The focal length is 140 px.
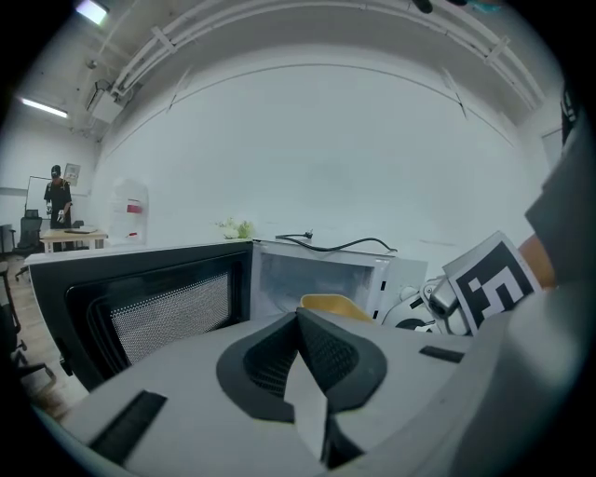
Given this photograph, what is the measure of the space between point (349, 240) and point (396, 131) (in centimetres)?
63.6

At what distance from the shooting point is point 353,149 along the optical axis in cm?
58.0

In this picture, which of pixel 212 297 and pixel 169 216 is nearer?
pixel 212 297

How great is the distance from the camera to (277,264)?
0.592m

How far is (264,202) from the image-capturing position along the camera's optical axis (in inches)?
25.78

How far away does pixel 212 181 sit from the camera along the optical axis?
0.697m

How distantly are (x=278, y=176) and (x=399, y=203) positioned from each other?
0.582 m

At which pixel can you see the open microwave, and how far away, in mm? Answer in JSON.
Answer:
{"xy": [312, 280], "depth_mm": 570}

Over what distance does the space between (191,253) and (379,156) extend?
0.787 metres

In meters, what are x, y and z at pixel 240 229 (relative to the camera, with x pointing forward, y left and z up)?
(0.571, 0.244, 0.038)

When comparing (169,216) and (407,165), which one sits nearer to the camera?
(407,165)

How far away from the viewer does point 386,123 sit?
541 mm

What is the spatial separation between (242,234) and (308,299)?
0.427 meters

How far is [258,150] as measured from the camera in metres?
0.650

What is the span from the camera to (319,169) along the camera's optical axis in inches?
23.98

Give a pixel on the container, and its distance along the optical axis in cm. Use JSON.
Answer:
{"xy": [331, 305], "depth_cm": 27.7}

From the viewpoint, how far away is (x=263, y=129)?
0.642 metres

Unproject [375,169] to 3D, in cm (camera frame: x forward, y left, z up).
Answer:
(56.9, -36.2, 32.5)

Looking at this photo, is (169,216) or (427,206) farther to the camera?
(169,216)
